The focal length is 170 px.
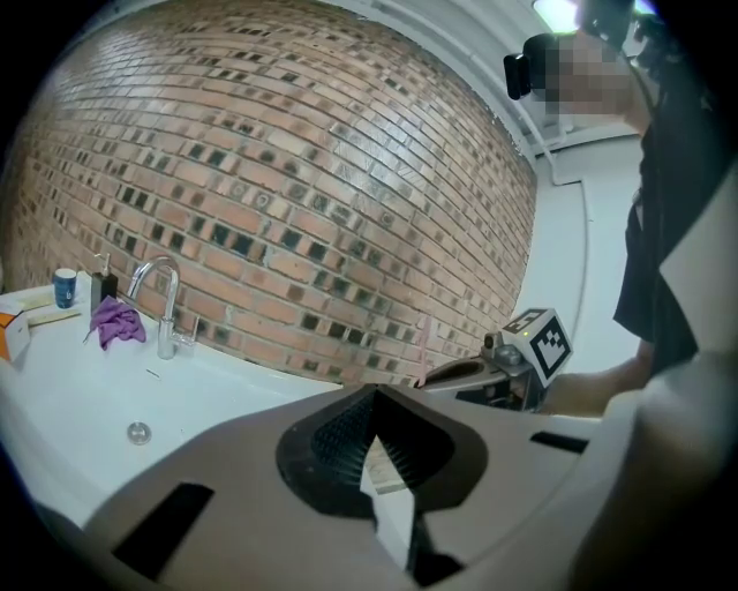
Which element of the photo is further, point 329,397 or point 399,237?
point 399,237

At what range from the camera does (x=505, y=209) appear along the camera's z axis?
0.722 meters

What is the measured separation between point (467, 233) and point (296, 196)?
2.058 feet

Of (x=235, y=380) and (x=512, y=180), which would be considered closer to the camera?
(x=235, y=380)

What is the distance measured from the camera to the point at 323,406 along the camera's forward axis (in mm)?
73

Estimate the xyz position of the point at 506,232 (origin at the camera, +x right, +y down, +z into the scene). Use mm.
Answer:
(699, -342, 745)

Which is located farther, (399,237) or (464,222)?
(464,222)

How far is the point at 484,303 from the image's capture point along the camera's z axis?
29.25 inches

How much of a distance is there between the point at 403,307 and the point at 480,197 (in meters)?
0.608

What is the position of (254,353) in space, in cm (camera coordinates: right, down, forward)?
(-32.7, 15.4, 41.7)

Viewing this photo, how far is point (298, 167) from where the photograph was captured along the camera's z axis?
1.243 feet

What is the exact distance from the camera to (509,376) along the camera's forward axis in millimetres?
154

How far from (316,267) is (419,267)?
0.328m

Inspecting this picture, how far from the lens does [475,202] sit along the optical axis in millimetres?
628

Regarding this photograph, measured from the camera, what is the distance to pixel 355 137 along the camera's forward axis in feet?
1.360

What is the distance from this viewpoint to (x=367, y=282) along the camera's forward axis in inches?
19.96

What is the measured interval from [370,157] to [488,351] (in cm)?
57.5
